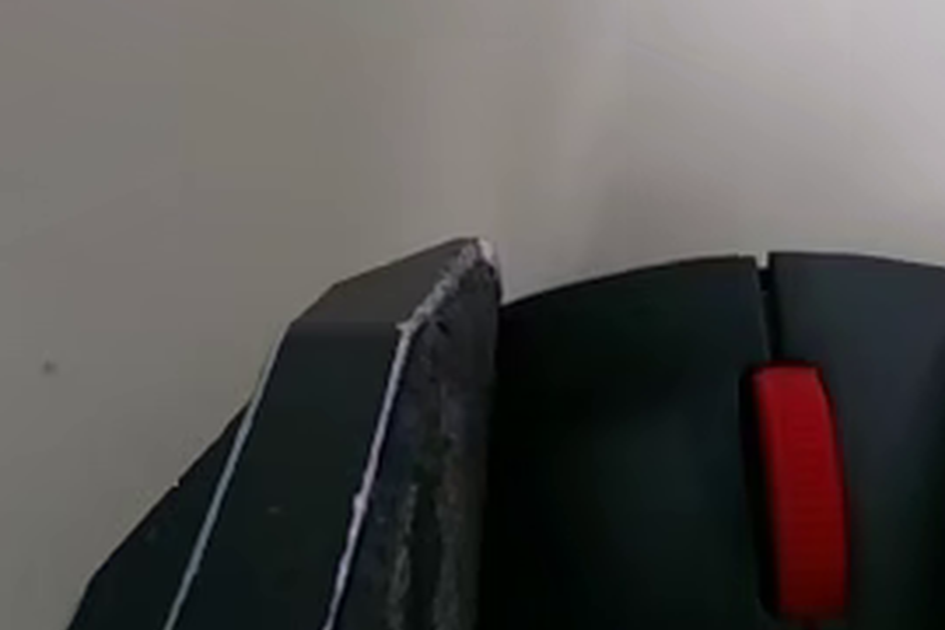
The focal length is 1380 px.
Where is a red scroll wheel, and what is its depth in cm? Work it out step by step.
Position in the image: (799, 484)
Endpoints: (789, 363), (817, 621)
Size in the image = √((817 - 789)² + (621 - 363)²) = 260 px
True size ≈ 1.6 cm
Depth = focal length · true size / size in the image = 1380 · 1.6 / 260 = 8.5 cm
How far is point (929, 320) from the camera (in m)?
0.09
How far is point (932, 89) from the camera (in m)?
0.12
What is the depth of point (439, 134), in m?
0.12
